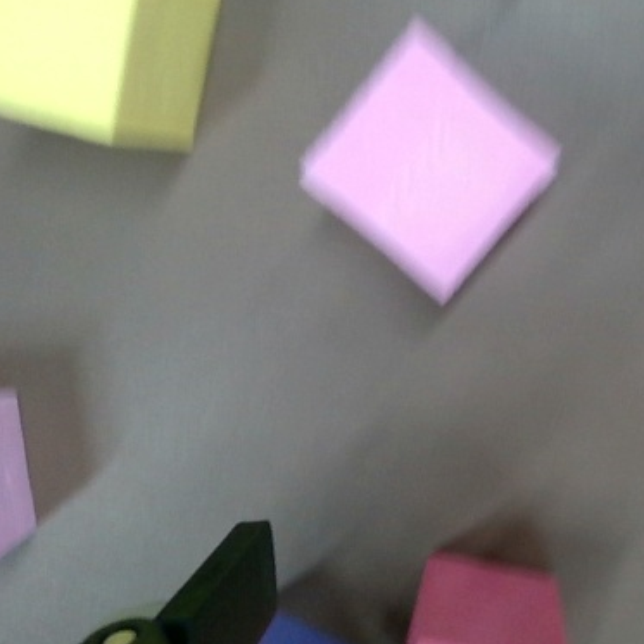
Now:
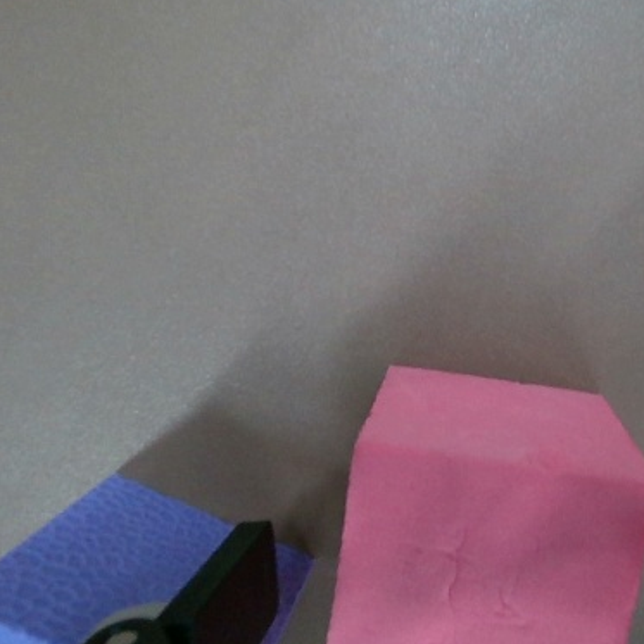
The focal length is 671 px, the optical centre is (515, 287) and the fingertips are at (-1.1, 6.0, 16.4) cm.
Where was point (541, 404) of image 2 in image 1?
[514, 594]
